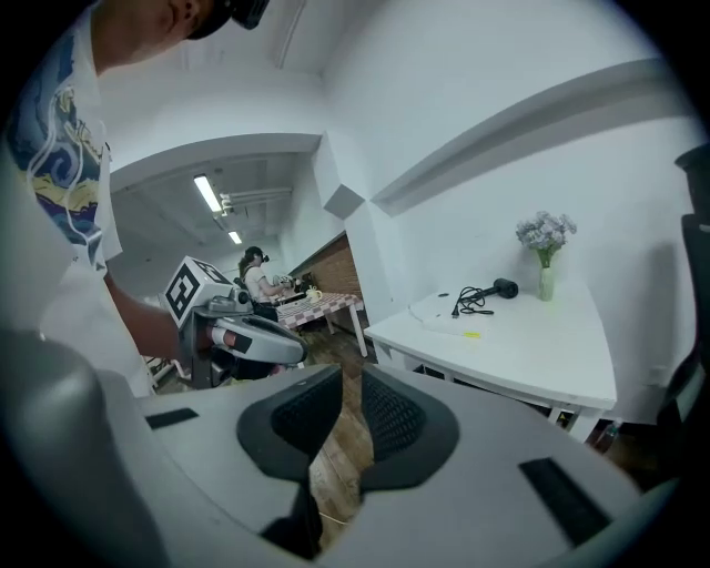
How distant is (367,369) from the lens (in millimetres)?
98

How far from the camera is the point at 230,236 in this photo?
5.046 metres

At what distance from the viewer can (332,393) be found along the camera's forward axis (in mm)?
87

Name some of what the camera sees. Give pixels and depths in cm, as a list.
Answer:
- dryer (505, 288): 59.3 cm
- strip (473, 335): 45.1 cm

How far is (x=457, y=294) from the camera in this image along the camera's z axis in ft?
2.852

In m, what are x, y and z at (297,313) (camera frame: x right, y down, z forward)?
(-0.589, 0.339, 1.648)

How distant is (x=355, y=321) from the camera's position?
1940 mm

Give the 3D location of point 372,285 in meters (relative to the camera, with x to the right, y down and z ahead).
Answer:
(0.144, 0.046, 1.438)

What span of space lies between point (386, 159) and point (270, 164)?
285.4 cm

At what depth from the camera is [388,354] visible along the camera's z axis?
0.771 m

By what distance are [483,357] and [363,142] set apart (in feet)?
4.810

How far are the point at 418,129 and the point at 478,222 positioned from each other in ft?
1.951

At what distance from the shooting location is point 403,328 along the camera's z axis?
668mm

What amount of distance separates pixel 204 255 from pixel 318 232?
17.746 feet

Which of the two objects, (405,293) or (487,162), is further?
(405,293)

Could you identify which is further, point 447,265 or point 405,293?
point 405,293

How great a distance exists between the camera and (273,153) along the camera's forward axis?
2.291 m

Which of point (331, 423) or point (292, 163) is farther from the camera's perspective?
point (292, 163)
